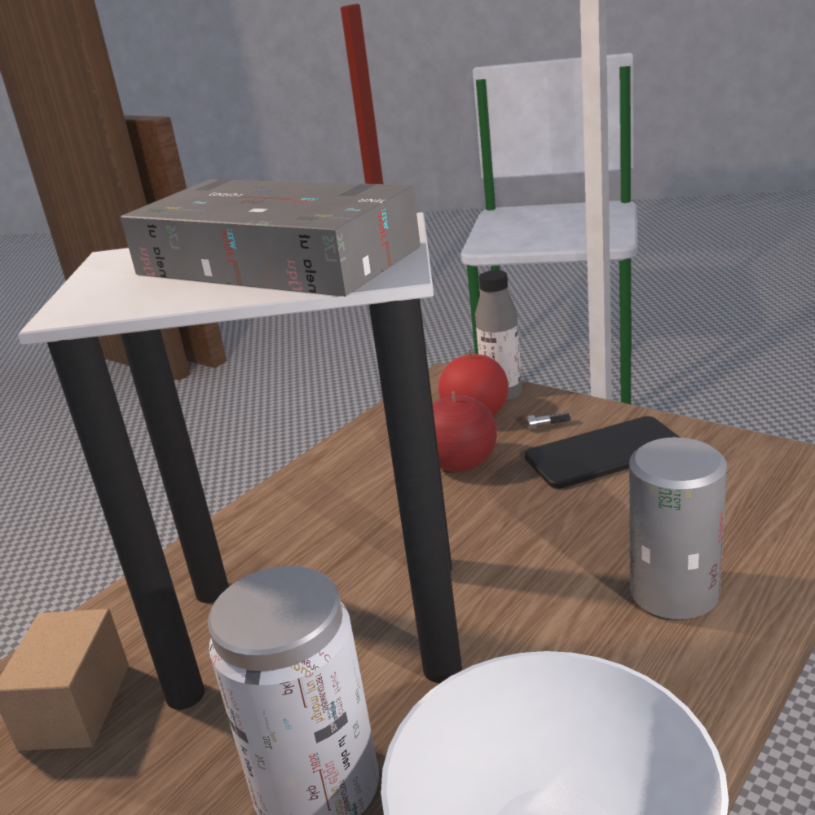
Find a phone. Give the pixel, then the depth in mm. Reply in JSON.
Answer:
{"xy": [594, 451], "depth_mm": 874}

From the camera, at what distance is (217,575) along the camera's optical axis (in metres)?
0.746

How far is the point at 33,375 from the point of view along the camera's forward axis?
3137mm

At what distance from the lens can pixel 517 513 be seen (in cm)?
81.3

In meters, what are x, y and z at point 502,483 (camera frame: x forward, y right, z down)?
(0.859, 0.090, 0.072)

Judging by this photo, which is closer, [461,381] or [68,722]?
[68,722]

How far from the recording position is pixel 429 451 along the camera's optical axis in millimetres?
560

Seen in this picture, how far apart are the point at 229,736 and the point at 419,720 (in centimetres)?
15.6

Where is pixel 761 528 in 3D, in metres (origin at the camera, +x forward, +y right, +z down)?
(0.754, 0.293, 0.100)

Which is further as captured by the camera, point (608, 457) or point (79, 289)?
point (608, 457)

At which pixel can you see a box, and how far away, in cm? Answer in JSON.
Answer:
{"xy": [62, 680], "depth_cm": 60.8}

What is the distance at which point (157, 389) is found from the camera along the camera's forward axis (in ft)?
2.171

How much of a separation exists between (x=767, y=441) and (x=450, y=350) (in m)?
2.066

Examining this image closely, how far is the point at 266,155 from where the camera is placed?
437.4 centimetres

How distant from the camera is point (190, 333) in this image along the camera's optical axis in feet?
9.841

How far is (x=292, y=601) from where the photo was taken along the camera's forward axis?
508mm

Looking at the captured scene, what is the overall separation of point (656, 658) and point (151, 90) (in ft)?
14.104

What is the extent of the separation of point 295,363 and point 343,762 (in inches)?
97.80

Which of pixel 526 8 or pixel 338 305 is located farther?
pixel 526 8
